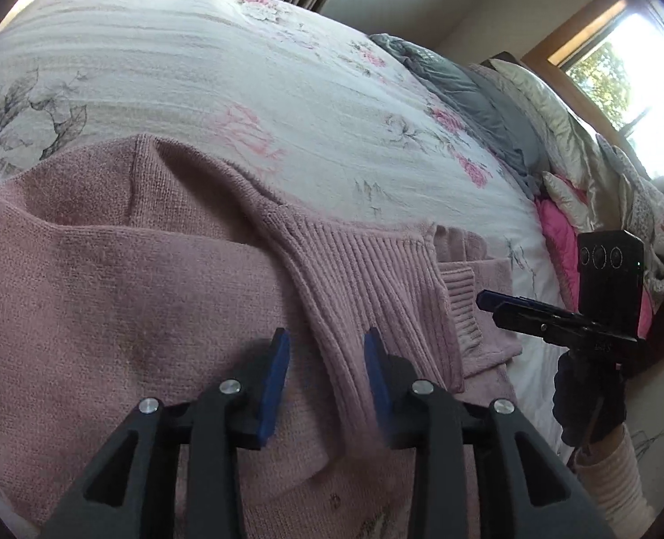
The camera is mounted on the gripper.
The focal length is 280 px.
Can you tell how far pixel (311, 456) is from the camera? Reply in plain English.
Relative to the camera, pixel (311, 456) sits at a depth of 4.4 inches.
At which pixel can you see a pink sweater, and how far away, in inches?
(116, 316), 3.2 inches
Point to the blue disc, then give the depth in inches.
This photo doesn't show any blue disc.
Figure out the depth difference between pixel (253, 161) and the closer pixel (169, 417)
Reply in plain English.
Pixel (253, 161) is farther from the camera than pixel (169, 417) by 4.2 inches.
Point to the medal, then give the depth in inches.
I can't find the medal in this picture.
